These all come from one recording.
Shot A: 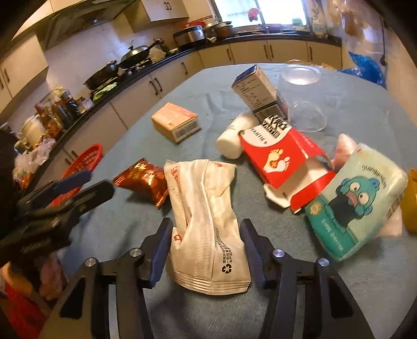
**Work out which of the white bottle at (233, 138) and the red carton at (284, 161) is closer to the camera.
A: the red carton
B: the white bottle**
A: the red carton

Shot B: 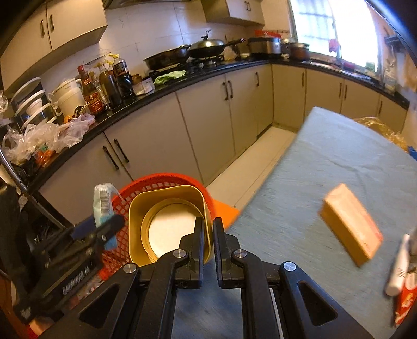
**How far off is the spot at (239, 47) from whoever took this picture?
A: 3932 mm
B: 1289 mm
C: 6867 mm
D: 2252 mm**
B: 1289 mm

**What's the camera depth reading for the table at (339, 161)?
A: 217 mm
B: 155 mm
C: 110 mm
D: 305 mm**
A: 217 mm

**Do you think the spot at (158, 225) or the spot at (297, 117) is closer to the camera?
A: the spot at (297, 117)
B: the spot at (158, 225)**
B: the spot at (158, 225)

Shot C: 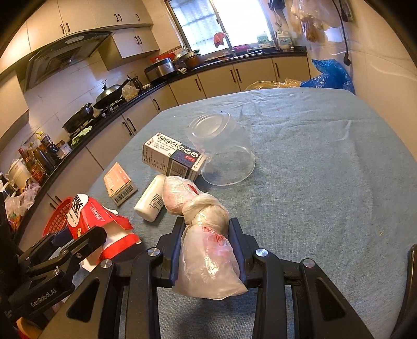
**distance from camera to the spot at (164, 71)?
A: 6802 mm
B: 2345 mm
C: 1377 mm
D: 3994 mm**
C: 1377 mm

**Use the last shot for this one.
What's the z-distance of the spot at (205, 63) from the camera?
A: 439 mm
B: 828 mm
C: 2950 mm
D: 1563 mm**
D: 1563 mm

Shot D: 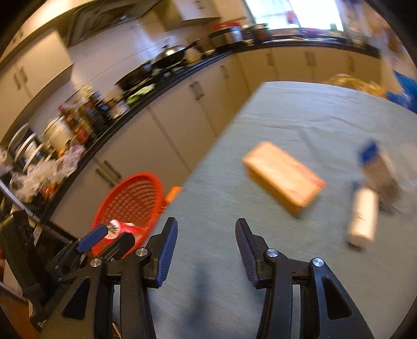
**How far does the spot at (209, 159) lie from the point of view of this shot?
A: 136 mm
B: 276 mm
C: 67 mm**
B: 276 mm

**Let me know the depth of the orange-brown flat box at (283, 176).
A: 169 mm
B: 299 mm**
A: 169 mm

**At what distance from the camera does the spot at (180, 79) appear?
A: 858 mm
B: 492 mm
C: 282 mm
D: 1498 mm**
A: 858 mm

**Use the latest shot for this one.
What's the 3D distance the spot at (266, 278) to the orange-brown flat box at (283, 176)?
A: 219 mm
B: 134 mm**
B: 134 mm

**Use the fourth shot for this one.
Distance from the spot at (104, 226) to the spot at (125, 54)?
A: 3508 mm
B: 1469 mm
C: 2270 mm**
B: 1469 mm

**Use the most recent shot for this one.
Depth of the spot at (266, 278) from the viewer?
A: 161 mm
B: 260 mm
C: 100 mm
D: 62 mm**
D: 62 mm

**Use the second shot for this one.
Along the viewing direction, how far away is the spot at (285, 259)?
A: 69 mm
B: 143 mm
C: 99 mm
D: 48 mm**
B: 143 mm

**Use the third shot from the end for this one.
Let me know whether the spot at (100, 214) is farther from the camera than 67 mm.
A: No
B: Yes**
B: Yes

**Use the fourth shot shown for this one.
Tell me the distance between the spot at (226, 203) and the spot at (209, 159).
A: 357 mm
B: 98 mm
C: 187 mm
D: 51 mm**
B: 98 mm

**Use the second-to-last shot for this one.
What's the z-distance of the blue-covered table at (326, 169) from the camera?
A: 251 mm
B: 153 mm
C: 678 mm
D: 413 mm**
B: 153 mm

